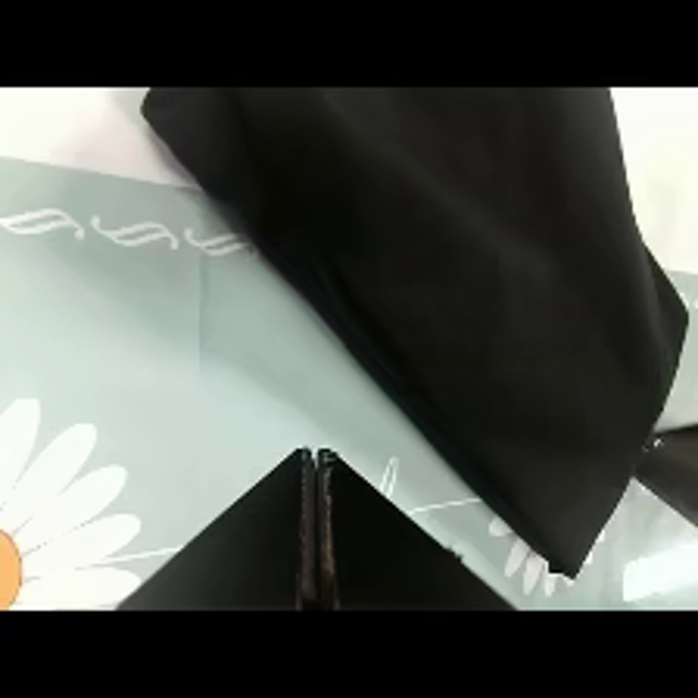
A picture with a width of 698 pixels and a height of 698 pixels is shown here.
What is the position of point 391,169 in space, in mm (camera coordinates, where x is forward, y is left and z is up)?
(320, -28, 82)

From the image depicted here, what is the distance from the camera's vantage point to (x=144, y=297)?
10.47 inches

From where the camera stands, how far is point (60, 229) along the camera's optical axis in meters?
0.247

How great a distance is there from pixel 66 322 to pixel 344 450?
0.433 feet

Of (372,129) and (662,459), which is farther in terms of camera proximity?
(662,459)

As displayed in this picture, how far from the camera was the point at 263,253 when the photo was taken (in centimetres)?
29.6

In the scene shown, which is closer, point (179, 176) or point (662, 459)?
point (179, 176)

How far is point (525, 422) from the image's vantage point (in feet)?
1.284

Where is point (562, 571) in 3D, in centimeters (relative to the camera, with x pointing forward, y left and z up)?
(43.4, -13.7, -12.2)

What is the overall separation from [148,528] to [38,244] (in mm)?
106

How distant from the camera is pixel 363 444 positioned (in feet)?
1.092

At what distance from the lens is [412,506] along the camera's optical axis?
0.355 m

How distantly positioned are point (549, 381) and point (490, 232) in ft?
0.300

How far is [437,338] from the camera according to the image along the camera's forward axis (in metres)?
0.349

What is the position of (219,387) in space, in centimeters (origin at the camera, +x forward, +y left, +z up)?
(28.7, 4.0, -1.0)

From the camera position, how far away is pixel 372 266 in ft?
1.063

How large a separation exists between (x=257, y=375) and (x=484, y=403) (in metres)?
0.131

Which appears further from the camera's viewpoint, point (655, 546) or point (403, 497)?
point (655, 546)

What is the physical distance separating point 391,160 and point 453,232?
0.047m

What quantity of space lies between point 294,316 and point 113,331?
0.077 m

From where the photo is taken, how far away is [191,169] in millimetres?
273
